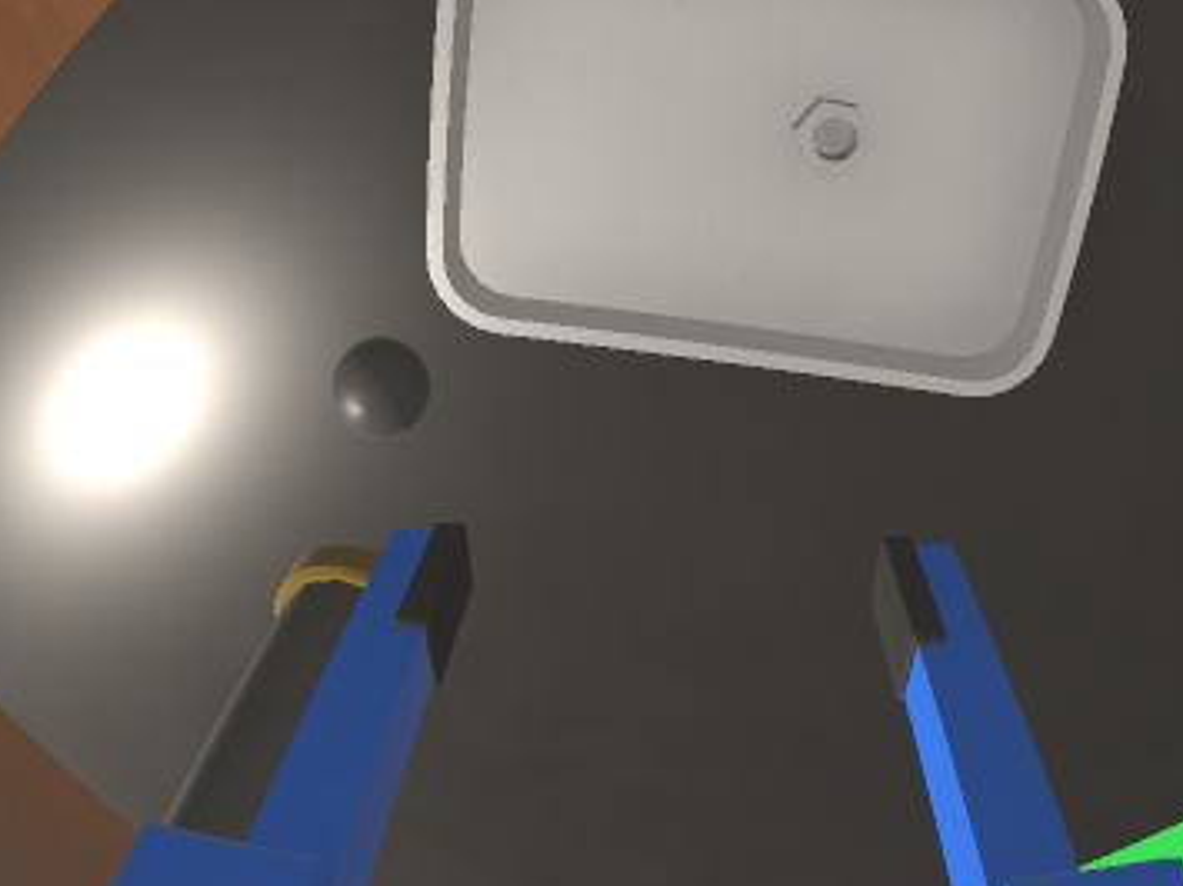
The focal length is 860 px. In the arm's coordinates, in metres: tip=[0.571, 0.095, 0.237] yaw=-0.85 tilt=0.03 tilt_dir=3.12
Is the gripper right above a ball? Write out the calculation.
Ball: pixel (381, 388)
Where the gripper would land: (697, 208)
Gap right in the image ≈ -0.121 m
Gap up in the image ≈ -0.064 m
Image right, in the arm's axes = (cos(yaw), sin(yaw)) = (cos(-0.85), sin(-0.85)) = (0.660, -0.751)
Image up, in the arm's axes = (-sin(yaw), cos(yaw)) = (0.751, 0.660)
Move = gap right · image right + gap up · image up = -0.121 · (0.660, -0.751) + (-0.064) · (0.751, 0.660) = (-0.128, 0.049) m
New position = tip + move = (0.571, 0.095) + (-0.128, 0.049) = (0.443, 0.144) m
Length of the move = √((-0.128)² + 0.049²) = 0.137 m
Lined up (within 0.02 m)? 0.137 ≥ 0.02, so no
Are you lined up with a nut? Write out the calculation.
Nut: pixel (851, 151)
Where the gripper would land: (697, 208)
Gap right in the image ≈ 0.056 m
Gap up in the image ≈ 0.027 m
Image right, in the arm's axes = (cos(yaw), sin(yaw)) = (cos(-0.85), sin(-0.85)) = (0.660, -0.751)
Image up, in the arm's axes = (-sin(yaw), cos(yaw)) = (0.751, 0.660)
Move = gap right · image right + gap up · image up = 0.056 · (0.660, -0.751) + 0.027 · (0.751, 0.660) = (0.057, -0.024) m
New position = tip + move = (0.571, 0.095) + (0.057, -0.024) = (0.628, 0.071) m
Length of the move = √(0.057² + (-0.024)²) = 0.062 m
Lined up (within 0.02 m)? 0.062 ≥ 0.02, so no
